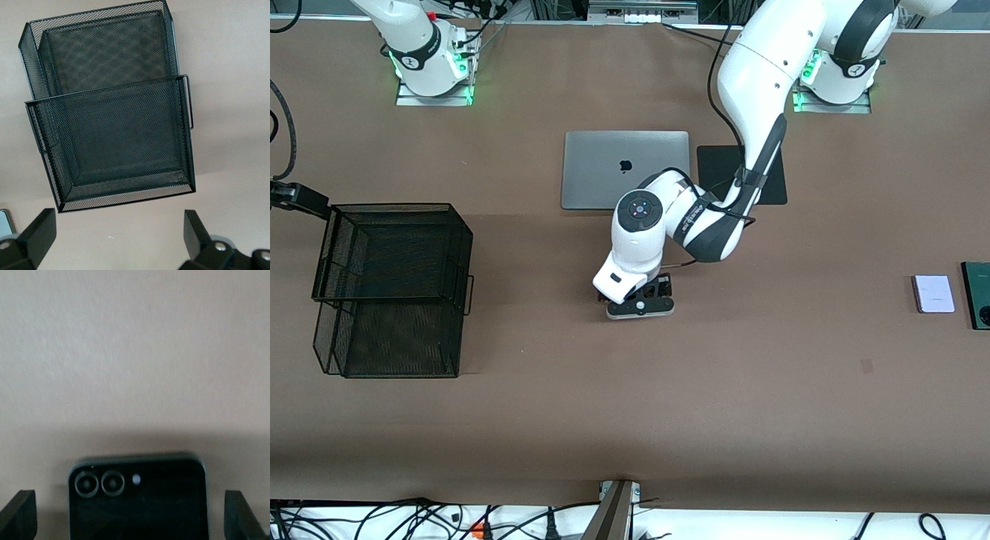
end effector aim correction toward the small glossy black phone at (137,513): 4 millimetres right and 5 millimetres down
